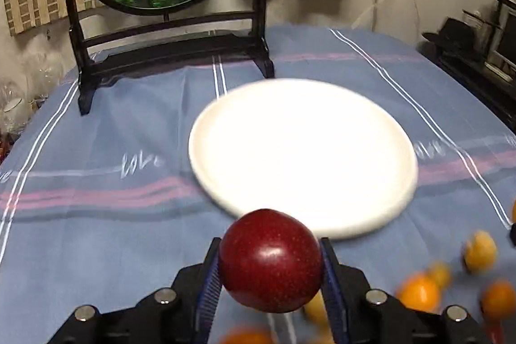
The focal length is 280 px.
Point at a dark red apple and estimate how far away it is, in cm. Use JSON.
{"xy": [272, 259], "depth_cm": 8.9}
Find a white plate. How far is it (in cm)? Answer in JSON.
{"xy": [301, 158], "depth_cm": 31.5}
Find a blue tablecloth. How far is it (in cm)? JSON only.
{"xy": [89, 239], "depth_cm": 22.5}
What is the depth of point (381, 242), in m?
0.244
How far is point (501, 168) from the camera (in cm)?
31.1
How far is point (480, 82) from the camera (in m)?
0.889
